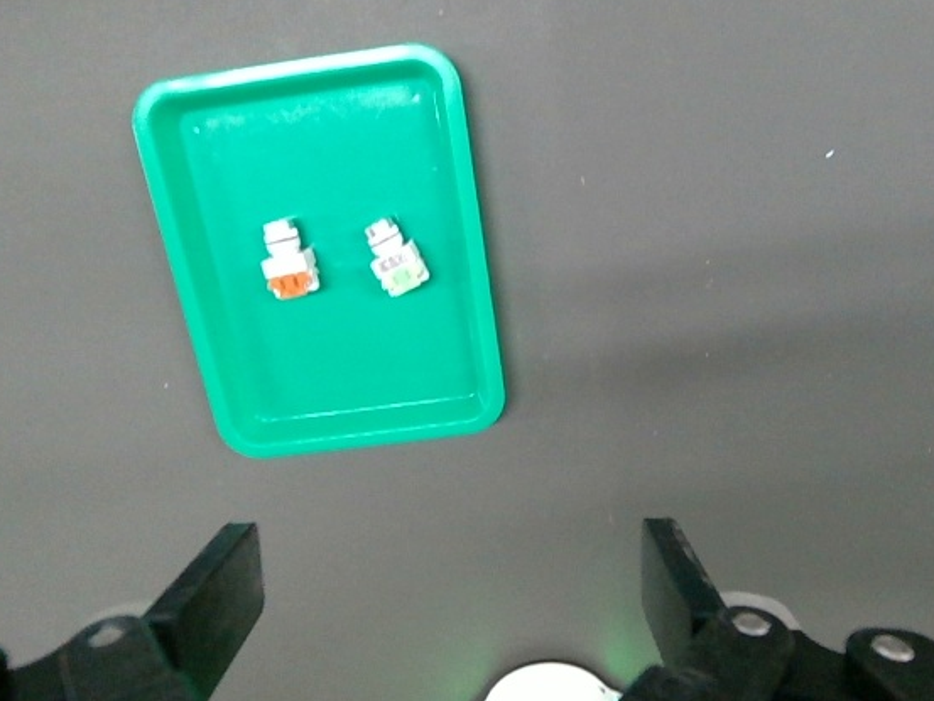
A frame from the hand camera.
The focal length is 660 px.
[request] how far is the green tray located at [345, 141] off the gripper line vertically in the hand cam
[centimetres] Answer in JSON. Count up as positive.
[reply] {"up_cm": 17.4}
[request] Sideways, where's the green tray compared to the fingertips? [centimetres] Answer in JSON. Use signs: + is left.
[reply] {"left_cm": 11.5}
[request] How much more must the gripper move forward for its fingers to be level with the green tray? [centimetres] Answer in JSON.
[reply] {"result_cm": 39.8}
